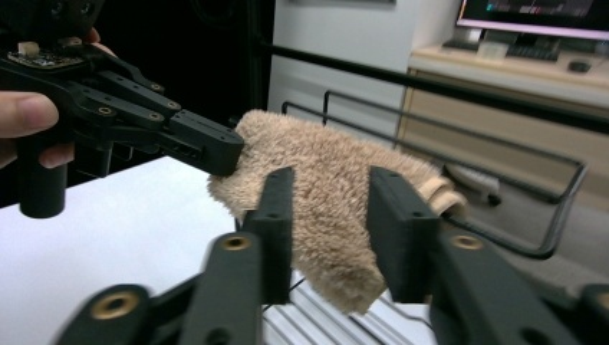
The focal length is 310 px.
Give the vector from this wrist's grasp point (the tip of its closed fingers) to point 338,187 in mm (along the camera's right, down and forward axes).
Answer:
(7, 1, 35)

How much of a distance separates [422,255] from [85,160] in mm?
181

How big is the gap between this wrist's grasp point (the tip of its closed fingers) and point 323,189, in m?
0.037

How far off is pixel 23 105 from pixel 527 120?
1.388 metres

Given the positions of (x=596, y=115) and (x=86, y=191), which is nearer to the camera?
(x=86, y=191)

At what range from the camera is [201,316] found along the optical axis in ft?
0.162

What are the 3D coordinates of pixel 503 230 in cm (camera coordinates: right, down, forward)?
(94.6, 27.8, 147.0)

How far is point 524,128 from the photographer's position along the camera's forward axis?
3.793ft

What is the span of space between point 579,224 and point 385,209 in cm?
197.8

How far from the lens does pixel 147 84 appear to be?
0.606 feet

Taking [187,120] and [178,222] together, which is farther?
[178,222]

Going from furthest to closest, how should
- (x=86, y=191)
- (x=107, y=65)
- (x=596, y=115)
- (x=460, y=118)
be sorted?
(x=460, y=118) > (x=596, y=115) > (x=86, y=191) > (x=107, y=65)

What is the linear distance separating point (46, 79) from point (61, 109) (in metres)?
0.014

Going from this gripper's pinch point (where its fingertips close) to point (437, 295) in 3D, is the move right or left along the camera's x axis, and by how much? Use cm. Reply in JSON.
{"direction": "right", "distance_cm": 2.2}

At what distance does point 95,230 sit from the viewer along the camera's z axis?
0.489 m

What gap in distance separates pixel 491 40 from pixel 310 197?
1.741 metres

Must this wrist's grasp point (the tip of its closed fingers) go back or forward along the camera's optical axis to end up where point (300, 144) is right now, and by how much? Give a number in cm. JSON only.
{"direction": "forward", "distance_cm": 5.7}

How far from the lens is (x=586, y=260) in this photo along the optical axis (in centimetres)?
132.0

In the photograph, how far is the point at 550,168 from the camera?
1.145 m

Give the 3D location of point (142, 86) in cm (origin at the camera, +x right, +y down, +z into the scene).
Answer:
(-9.3, -4.9, 18.0)

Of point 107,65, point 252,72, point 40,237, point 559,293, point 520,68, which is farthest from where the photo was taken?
point 252,72

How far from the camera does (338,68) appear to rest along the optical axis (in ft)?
4.000

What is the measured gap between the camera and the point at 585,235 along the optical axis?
1463 mm

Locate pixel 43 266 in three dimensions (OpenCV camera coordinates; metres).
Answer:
(-0.355, 0.129, 0.423)

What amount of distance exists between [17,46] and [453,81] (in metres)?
1.322

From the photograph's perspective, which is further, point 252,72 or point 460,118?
point 252,72

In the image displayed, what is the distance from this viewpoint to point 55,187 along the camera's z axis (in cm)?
19.4
